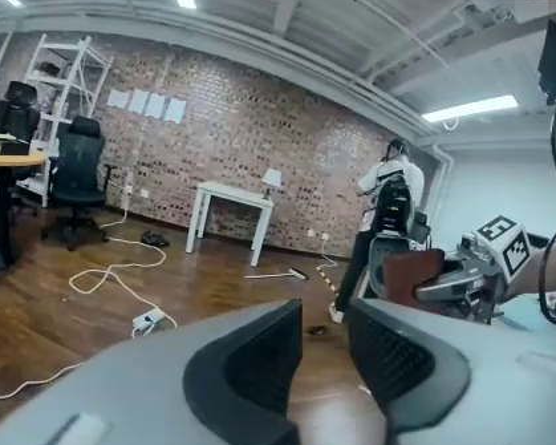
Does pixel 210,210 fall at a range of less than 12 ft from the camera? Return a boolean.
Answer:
True
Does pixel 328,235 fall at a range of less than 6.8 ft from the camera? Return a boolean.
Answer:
False
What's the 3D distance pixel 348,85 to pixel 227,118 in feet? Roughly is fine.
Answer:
Approximately 5 ft.
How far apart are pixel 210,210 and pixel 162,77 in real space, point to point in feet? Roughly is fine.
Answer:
Approximately 6 ft.
